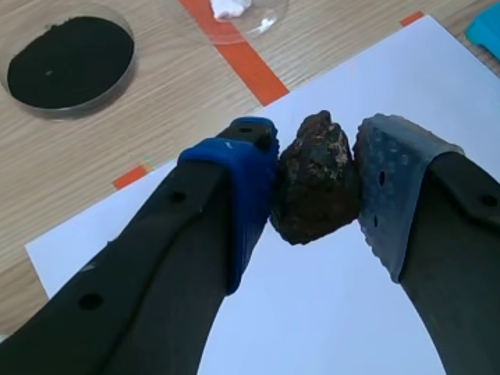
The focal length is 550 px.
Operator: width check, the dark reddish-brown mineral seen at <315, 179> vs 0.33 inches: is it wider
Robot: yes
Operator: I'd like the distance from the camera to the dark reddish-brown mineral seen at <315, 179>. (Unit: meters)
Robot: About 0.131 meters.
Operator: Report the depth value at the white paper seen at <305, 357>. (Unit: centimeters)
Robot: 26.8 centimeters, roughly.
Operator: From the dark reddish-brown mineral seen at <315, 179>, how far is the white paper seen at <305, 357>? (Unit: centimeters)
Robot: They're about 16.7 centimeters apart.
